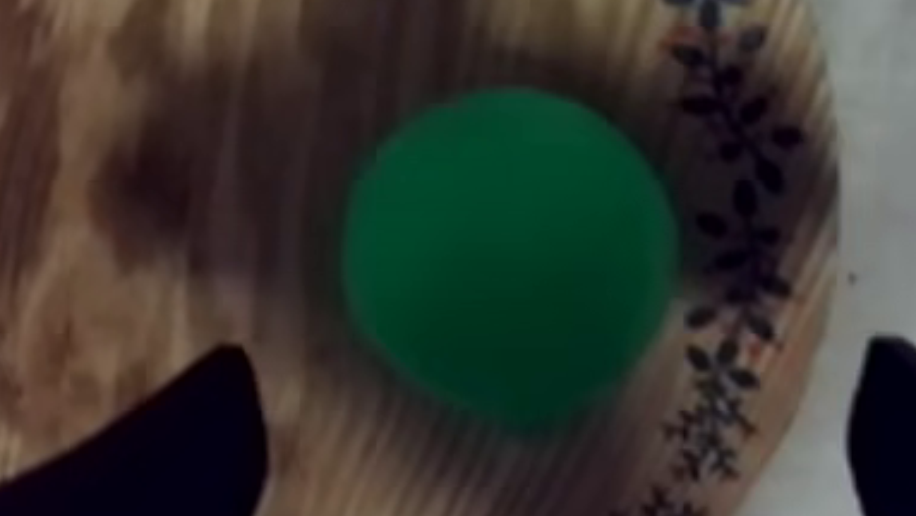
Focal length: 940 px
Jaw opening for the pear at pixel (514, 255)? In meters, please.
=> 0.061
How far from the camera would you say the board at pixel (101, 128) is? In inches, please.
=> 8.0
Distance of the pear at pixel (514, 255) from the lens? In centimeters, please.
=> 16.1
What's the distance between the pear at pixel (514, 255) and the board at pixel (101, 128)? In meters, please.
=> 0.117
